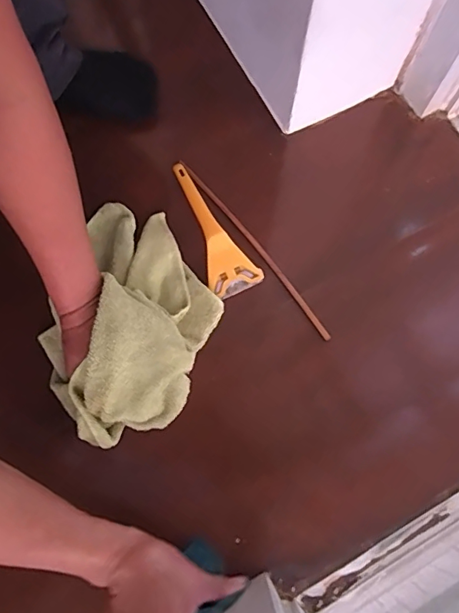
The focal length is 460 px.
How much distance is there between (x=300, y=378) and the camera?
0.492 metres

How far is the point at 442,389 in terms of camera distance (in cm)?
47.3

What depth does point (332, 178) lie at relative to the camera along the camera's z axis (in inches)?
21.26

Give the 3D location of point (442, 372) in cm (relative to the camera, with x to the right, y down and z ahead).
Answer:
(22.0, 6.8, 47.9)

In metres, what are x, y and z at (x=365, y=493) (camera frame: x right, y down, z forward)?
(0.129, 0.177, 0.442)

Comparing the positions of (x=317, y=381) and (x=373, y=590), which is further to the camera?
(x=317, y=381)

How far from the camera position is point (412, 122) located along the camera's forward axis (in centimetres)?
54.1

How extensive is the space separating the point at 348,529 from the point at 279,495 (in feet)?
0.223

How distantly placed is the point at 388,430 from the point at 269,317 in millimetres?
166

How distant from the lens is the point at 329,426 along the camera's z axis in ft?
1.548

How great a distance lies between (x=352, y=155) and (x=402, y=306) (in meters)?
0.181

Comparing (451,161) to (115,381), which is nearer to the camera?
(115,381)

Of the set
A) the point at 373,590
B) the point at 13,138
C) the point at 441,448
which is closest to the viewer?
the point at 13,138

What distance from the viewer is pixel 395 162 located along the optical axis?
0.517 meters

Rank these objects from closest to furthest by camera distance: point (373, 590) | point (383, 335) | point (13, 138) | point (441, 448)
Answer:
point (13, 138) → point (373, 590) → point (441, 448) → point (383, 335)

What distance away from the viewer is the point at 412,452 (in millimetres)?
455

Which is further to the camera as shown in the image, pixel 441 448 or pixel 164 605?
pixel 441 448

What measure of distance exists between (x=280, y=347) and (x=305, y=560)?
20.2cm

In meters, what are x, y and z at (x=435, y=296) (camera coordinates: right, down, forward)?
(0.220, -0.011, 0.496)

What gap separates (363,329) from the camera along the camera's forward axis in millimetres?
505

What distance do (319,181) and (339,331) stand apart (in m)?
0.179

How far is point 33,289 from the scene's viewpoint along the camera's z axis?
59.3cm

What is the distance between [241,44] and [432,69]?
21.4 cm
